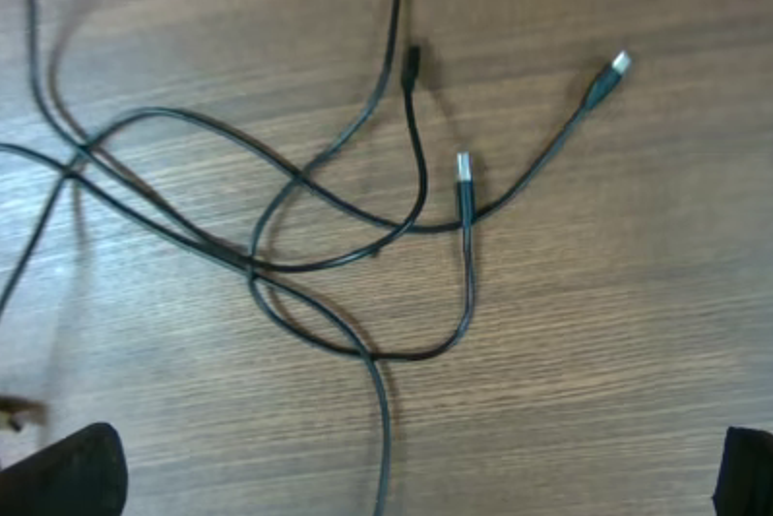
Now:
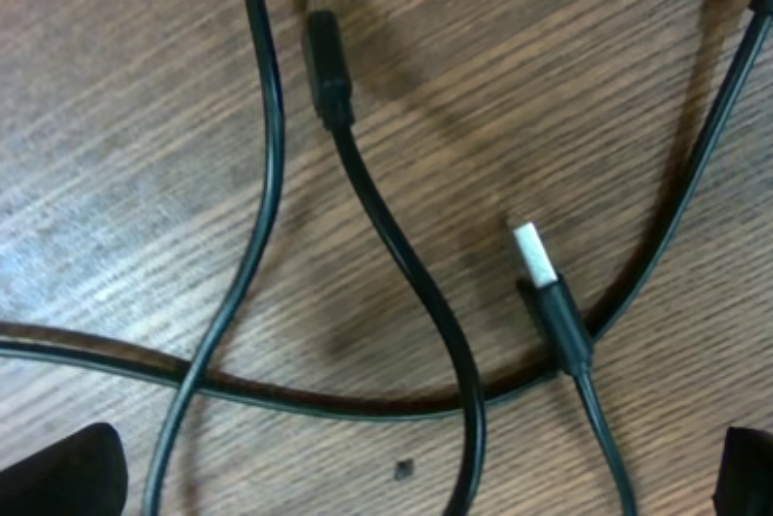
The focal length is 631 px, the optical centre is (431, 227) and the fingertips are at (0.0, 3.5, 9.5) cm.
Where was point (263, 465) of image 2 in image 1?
[312, 230]
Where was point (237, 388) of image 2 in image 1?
[318, 189]
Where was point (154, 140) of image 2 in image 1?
[324, 72]
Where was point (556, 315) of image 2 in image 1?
[464, 194]
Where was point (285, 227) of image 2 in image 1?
[365, 128]
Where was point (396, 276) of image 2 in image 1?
[404, 164]
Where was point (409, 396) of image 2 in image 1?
[392, 220]
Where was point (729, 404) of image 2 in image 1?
[528, 274]
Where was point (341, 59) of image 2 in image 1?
[418, 65]
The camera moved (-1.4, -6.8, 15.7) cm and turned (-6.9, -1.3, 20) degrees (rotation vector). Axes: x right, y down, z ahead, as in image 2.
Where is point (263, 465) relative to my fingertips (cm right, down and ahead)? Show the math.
In image 1: (312, 230)
Lens distortion: small
With the camera's turn undone = (312, 230) rotated by (6.9, 1.3, -20) degrees = (321, 194)
Shift in y = 194 - 465 = -271 px
Pixels from centre = 194 - 227 = -33 px
Depth = (focal length * move down - pixels from centre * move ahead) / shift = (631 * (-6.8) - (-33) * 15.7) / (-271) = (-4290.8 - (-518.1)) / (-271) = -3772.7 / (-271) = 13.9 cm
Right of the camera = (x - centre x) * depth / focal length = (263 - 431) * 13.9 / 631 = -3.7 cm
Down from the camera = (y - centre y) * depth / focal length = (465 - 227) * 13.9 / 631 = 5.2 cm
Offset = (right, down, depth) - fingertips = (-3.7, 5.2, 13.9) - (0.0, 3.5, 9.5) = (-3.7, 1.7, 4.4) cm
Is that point where the fingertips would close? no
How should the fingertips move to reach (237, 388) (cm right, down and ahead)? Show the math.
In image 1: (318, 189)
Lens distortion: small
With the camera's turn undone = (318, 189) rotated by (6.9, 1.3, -20) degrees = (312, 153)
Shift in y = 153 - 388 = -235 px
Pixels from centre = 153 - 227 = -74 px
Depth = (focal length * move down - pixels from centre * move ahead) / shift = (631 * (-6.8) - (-74) * 15.7) / (-235) = (-4290.8 - (-1161.8)) / (-235) = -3129 / (-235) = 13.3 cm
Right of the camera = (x - centre x) * depth / focal length = (237 - 431) * 13.3 / 631 = -4.1 cm
Down from the camera = (y - centre y) * depth / focal length = (388 - 227) * 13.3 / 631 = 3.4 cm
Offset = (right, down, depth) - fingertips = (-4.1, 3.4, 13.3) - (0.0, 3.5, 9.5) = (-4.1, -0.1, 3.8) cm
Is that point where the fingertips would close? no
